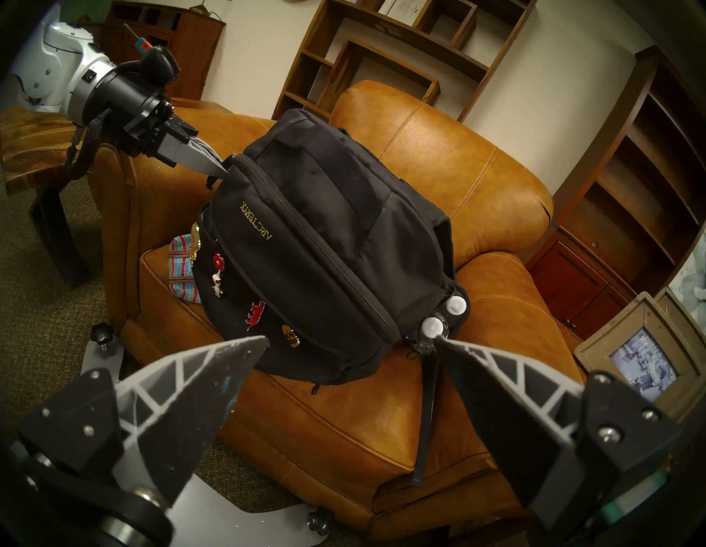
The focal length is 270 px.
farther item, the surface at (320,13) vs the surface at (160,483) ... surface at (320,13)
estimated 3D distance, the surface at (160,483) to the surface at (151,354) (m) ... 0.64
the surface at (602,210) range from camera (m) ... 1.42
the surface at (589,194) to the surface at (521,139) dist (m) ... 0.54
